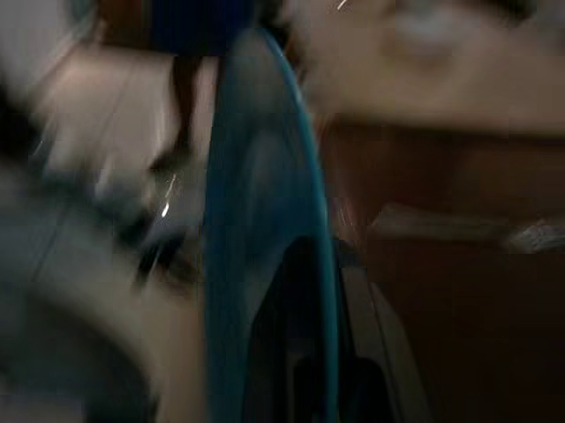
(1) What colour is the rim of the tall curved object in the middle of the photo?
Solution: The rim is blue.
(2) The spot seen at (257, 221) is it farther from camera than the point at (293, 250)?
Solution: yes
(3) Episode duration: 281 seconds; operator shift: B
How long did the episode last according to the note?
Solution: 281 seconds
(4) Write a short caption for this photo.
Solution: Blurry indoor view from a gripper camera
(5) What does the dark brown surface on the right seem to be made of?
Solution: It looks like it could be wood, though the blur makes it hard to be sure.
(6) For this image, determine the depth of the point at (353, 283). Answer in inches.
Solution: about 2.9 inches
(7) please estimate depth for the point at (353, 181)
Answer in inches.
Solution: about 12.8 inches
